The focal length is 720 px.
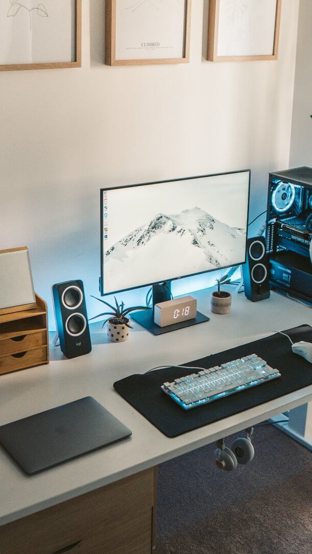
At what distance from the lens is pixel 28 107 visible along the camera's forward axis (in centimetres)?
213

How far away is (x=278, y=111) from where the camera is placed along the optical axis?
276 cm

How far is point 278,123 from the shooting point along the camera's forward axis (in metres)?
2.79

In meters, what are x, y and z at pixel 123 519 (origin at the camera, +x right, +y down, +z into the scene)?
(-0.08, 0.60, 1.88)

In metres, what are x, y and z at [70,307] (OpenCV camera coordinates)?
(-0.25, 0.09, 2.14)

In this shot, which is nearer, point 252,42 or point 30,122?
point 30,122

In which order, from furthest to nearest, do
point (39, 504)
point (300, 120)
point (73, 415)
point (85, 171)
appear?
point (300, 120) → point (85, 171) → point (73, 415) → point (39, 504)

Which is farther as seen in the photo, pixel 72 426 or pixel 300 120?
pixel 300 120

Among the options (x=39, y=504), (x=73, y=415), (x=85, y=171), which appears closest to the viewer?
(x=39, y=504)

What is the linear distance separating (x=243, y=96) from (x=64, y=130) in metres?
0.76

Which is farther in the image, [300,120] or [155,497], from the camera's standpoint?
[300,120]

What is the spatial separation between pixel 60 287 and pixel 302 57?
1332mm

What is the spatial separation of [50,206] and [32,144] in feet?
0.69

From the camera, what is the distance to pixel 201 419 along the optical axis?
6.14 ft

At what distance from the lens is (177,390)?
6.44 feet

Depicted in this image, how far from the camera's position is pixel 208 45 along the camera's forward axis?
2.44 m

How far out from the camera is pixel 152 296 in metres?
2.48

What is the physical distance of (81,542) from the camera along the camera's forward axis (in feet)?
5.96

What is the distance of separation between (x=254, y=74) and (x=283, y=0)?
0.30 meters

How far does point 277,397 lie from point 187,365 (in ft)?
0.93

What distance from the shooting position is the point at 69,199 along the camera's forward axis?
2.32m

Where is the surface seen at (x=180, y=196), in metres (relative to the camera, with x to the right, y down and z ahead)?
(0.08, -0.27, 2.35)

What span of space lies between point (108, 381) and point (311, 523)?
3.21 ft
